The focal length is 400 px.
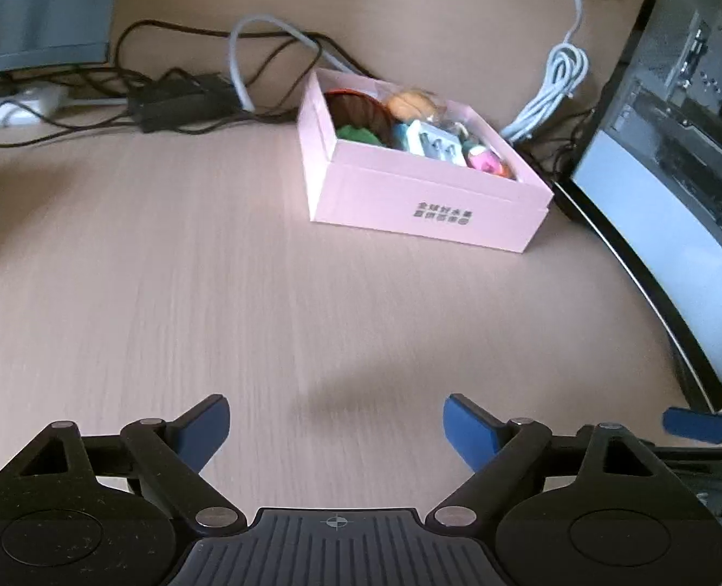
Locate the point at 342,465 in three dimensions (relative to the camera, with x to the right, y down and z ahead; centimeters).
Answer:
(-0.7, 7.5, 16.7)

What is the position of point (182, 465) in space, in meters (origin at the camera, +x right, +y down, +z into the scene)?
(-0.037, 0.036, 0.074)

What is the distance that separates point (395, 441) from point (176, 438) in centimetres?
11.3

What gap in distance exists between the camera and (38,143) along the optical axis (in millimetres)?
274

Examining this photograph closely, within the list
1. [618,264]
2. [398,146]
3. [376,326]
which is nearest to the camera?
[376,326]

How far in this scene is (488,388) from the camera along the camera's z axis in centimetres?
22.3

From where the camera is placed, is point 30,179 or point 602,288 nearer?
point 30,179

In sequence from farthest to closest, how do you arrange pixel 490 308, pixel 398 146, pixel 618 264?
pixel 618 264, pixel 398 146, pixel 490 308

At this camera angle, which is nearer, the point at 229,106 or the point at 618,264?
the point at 229,106

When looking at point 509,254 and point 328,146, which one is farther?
point 509,254

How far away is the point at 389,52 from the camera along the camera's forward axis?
400mm

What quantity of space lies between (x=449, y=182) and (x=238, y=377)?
19.3 cm

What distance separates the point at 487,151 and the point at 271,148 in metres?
0.19

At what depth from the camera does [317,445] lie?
0.559ft

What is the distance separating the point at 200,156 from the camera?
0.31 metres

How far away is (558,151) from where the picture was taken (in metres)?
0.49

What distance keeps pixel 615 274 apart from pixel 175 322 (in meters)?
0.43

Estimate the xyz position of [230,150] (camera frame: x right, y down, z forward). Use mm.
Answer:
(-114, -127, 332)

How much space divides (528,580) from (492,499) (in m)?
0.02

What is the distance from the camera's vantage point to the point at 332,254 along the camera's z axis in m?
0.27

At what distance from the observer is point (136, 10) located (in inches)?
11.84

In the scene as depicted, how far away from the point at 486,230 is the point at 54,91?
46.8 cm

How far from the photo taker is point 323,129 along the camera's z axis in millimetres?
272
